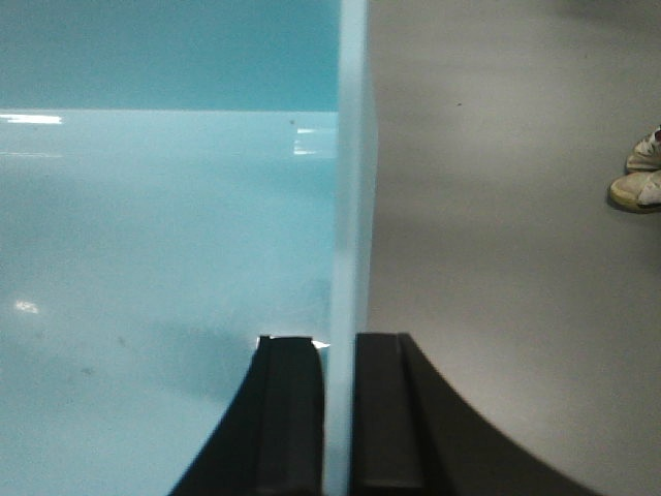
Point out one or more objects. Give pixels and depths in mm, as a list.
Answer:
- bin [156, 238]: 254 mm

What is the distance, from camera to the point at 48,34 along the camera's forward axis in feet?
0.695

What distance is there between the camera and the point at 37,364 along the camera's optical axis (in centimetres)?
23.2

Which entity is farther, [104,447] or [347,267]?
[104,447]

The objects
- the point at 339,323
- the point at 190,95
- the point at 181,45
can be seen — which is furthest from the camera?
the point at 190,95

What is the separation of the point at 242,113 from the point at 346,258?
0.668 feet

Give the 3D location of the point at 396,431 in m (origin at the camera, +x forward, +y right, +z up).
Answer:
(0.079, 0.010, -0.031)

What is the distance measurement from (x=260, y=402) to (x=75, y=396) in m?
0.170

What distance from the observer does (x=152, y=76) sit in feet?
0.778

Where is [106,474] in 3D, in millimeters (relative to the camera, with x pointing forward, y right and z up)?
(208, -91, -98)

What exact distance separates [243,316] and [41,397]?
0.091 metres

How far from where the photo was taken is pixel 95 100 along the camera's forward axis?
279mm

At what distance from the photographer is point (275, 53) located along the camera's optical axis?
0.207m

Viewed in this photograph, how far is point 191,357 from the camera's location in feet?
0.747

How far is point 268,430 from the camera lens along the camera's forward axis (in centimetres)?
8.2

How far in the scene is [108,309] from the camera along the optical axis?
23.9cm

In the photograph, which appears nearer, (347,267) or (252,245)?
(347,267)

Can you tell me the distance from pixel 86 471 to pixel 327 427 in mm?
167
